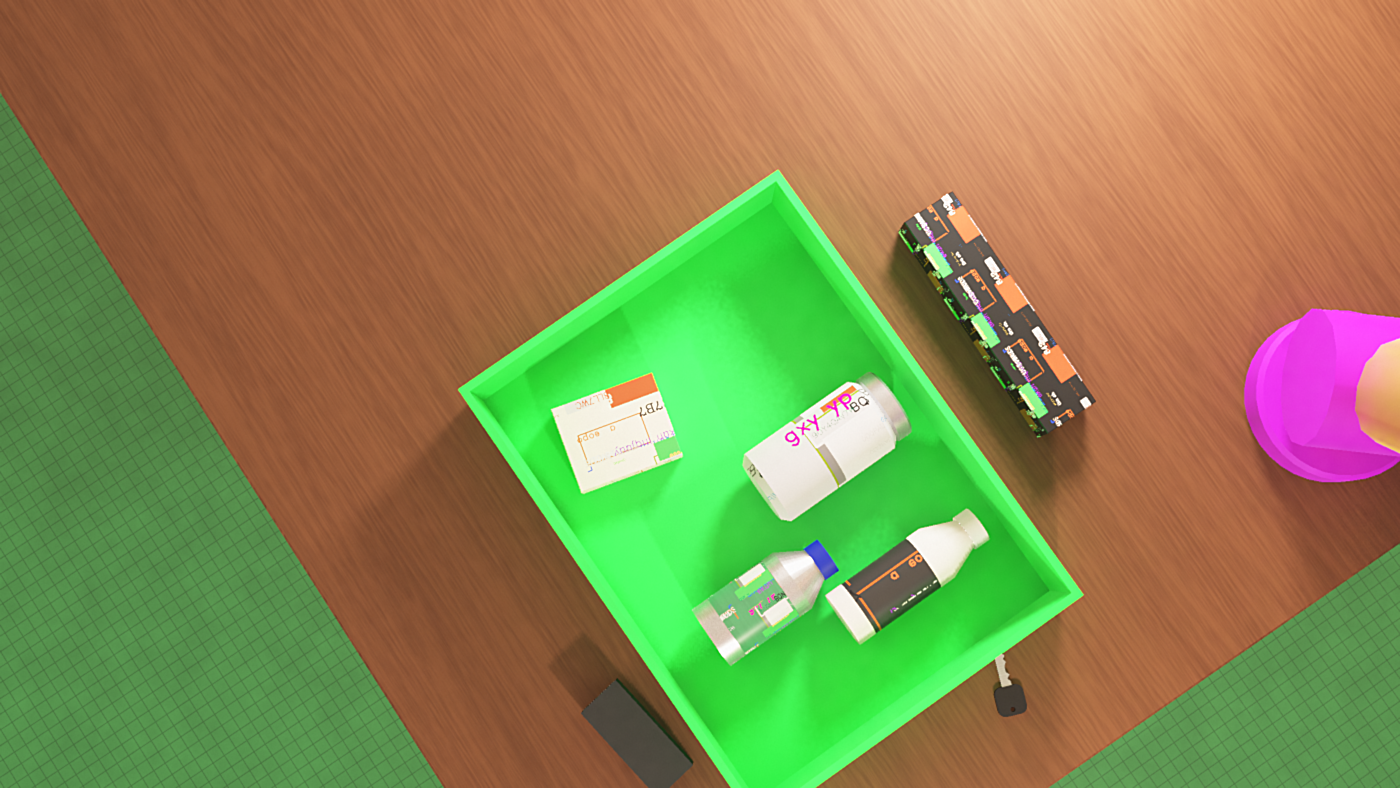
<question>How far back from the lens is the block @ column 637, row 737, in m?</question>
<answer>Around 1.19 metres.</answer>
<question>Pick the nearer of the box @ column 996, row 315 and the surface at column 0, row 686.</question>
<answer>the box @ column 996, row 315</answer>
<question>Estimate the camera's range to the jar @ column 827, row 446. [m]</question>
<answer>Roughly 1.17 metres from the viewpoint.</answer>
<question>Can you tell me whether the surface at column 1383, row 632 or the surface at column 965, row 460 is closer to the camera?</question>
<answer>Pretty sure it's the surface at column 965, row 460.</answer>
